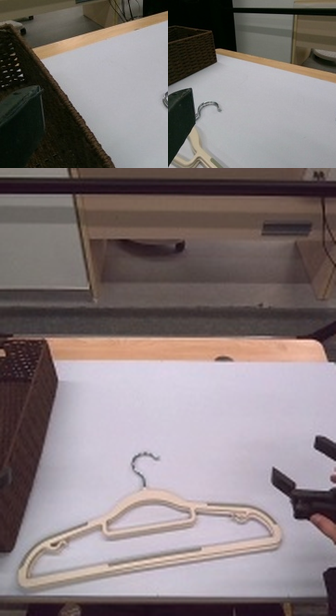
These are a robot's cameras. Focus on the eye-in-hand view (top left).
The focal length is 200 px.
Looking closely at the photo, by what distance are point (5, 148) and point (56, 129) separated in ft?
0.74

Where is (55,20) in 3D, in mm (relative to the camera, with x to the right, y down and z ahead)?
(-288, -653, 2141)

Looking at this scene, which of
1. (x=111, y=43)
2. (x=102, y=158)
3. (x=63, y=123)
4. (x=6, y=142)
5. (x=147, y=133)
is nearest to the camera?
(x=6, y=142)

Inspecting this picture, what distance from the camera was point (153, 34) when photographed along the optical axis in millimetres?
548

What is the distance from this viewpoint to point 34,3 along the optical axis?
144.3cm

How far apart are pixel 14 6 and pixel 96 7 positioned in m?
0.85

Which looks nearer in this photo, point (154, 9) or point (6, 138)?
point (6, 138)

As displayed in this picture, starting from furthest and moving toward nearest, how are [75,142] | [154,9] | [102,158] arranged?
[154,9] → [75,142] → [102,158]

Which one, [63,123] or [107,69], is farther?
[107,69]

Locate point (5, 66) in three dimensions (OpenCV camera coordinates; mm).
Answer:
(-136, -31, 378)

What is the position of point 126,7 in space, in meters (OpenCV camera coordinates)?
(0.439, -0.783, 2.017)

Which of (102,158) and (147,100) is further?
(147,100)

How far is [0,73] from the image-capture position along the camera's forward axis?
1.246 feet

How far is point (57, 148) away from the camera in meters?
0.29

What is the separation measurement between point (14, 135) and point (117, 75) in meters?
0.36

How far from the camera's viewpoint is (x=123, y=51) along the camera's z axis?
48.7 centimetres

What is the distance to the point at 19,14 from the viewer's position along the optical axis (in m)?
1.44

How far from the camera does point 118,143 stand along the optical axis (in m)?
0.29

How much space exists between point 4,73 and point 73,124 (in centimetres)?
24.4

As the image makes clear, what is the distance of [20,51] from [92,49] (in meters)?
0.22

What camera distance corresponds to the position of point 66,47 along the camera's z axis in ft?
1.82

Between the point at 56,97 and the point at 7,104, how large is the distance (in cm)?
13.0

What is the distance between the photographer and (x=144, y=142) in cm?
28.8
